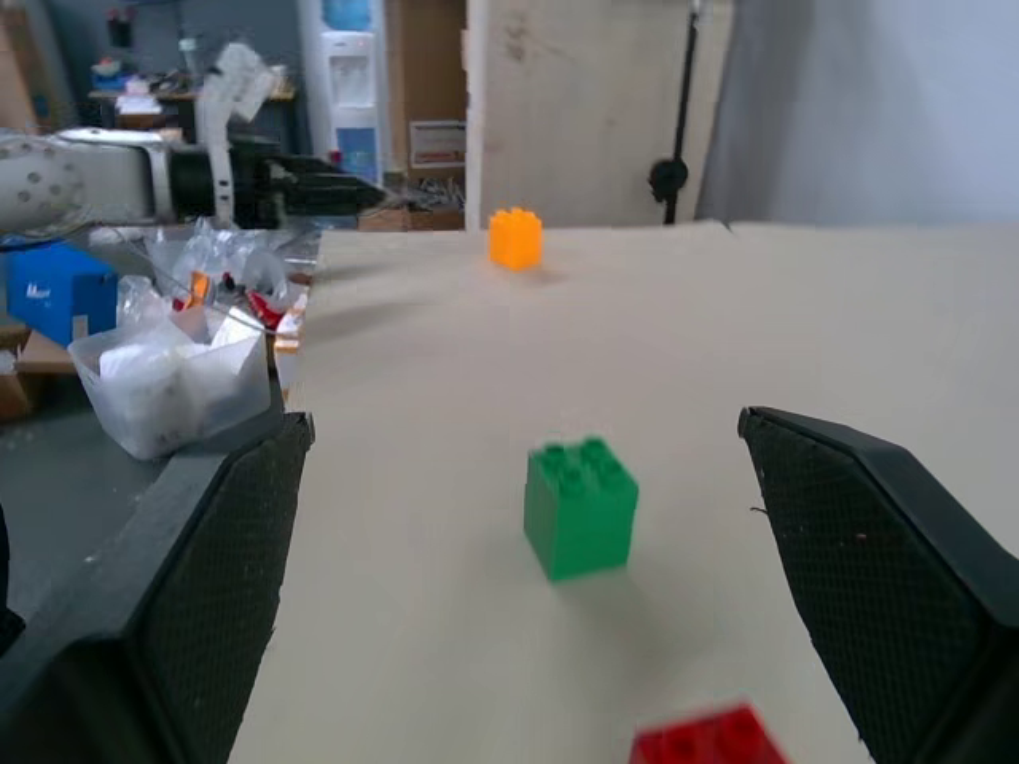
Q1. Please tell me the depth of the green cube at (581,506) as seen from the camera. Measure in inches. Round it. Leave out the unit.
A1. 9

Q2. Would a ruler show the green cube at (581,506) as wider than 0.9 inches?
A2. yep

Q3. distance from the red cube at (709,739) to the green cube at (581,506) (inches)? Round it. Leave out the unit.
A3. 4

